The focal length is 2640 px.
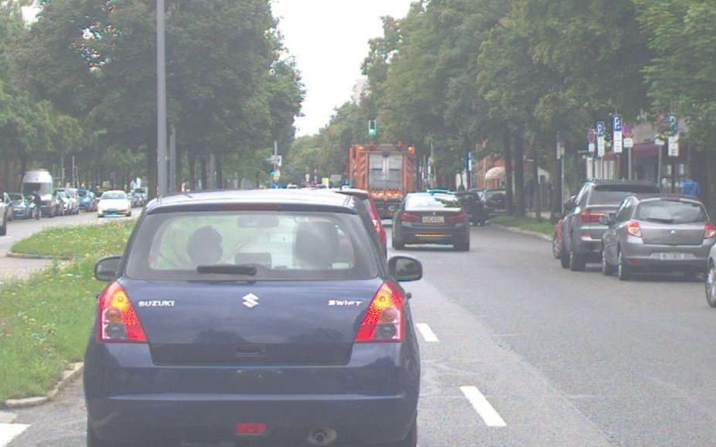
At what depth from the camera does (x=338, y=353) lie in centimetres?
1256

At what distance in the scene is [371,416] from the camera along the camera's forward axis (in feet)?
41.0

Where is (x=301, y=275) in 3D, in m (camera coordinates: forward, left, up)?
(14.84, 0.32, -0.29)

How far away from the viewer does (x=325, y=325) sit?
495 inches

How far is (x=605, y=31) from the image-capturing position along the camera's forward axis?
53.2 m

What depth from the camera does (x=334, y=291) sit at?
12.6 metres

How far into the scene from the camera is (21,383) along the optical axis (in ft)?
59.0

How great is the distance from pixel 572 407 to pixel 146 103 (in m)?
52.6

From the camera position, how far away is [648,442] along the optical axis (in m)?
15.9

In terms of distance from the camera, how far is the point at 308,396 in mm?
12515

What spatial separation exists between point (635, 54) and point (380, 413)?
4241cm

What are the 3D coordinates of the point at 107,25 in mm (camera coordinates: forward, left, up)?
(70324, 6695, 5246)

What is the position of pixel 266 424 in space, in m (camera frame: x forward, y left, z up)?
(12.52, 0.43, -0.95)

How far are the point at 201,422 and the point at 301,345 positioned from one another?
598mm

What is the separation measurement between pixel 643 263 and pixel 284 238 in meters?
32.5

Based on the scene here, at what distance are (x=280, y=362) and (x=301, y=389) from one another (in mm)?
165

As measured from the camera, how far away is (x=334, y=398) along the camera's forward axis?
41.2ft
